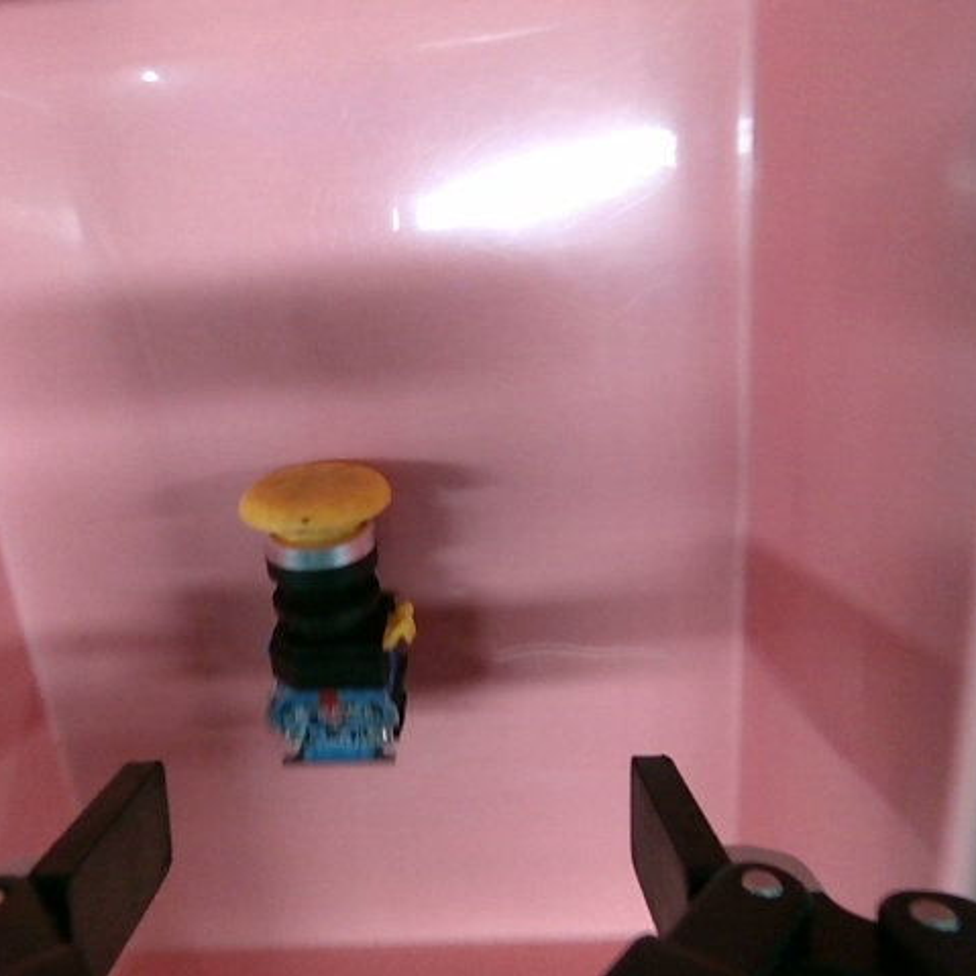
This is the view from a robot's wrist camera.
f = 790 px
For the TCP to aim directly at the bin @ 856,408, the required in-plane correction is ten centimetres right and eight centimetres up.
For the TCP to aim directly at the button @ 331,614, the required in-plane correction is two centimetres left and two centimetres up.
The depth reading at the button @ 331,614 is twenty-one centimetres.
